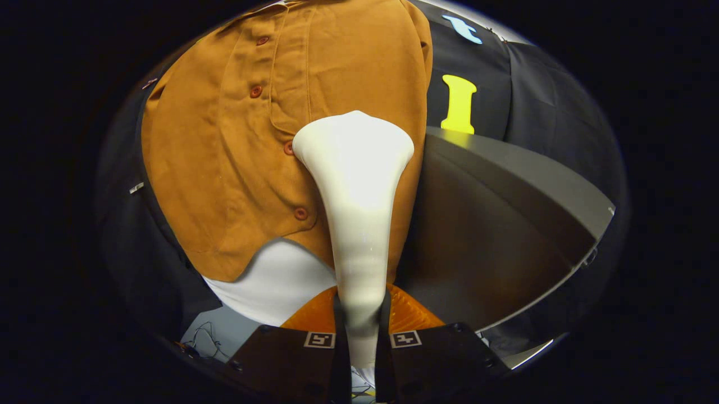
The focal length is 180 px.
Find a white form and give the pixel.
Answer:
(274,283)

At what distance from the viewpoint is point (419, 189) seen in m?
0.195

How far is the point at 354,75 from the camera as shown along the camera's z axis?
12.7 cm

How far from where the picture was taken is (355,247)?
10.7cm

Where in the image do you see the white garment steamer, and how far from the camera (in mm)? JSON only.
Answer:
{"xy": [358, 213], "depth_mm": 107}

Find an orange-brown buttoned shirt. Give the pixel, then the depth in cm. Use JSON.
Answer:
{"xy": [236, 146], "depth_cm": 14.1}

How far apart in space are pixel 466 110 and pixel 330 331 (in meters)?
0.850

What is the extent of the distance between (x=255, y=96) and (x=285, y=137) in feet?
0.216

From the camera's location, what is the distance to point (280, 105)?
0.444ft

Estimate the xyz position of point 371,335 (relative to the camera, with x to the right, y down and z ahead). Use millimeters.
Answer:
(5, 103, 101)

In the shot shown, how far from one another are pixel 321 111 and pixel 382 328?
19.6 centimetres

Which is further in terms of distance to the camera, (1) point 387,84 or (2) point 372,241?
(1) point 387,84

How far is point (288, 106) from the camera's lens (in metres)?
0.136

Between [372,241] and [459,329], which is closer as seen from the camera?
[459,329]

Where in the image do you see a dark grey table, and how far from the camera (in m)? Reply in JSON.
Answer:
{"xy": [505, 224], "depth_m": 0.069}

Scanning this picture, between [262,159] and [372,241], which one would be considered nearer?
[372,241]

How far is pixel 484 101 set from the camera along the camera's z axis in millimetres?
536

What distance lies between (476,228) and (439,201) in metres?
0.057

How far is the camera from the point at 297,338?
0.060 metres

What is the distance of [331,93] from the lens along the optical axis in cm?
13.7

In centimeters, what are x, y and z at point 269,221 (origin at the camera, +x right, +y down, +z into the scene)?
(-10.5, 1.6, 18.3)
